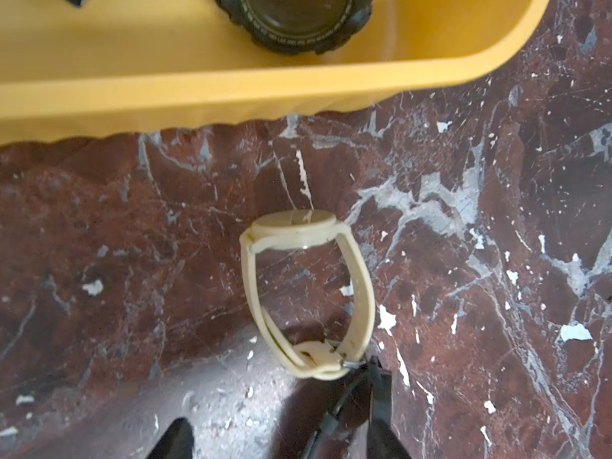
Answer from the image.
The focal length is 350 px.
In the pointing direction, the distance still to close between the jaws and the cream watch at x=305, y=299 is 64 millimetres.
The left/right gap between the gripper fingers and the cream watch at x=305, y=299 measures 10 millimetres right.
